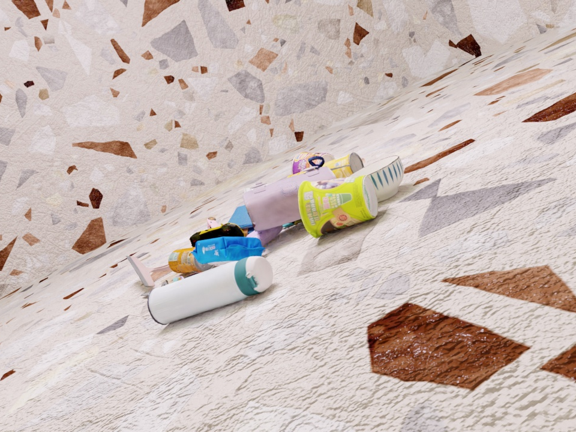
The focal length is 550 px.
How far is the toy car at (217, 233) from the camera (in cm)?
130.3
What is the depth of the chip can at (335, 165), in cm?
146.7
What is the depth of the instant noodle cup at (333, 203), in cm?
101.4
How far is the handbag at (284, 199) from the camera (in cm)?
117.3
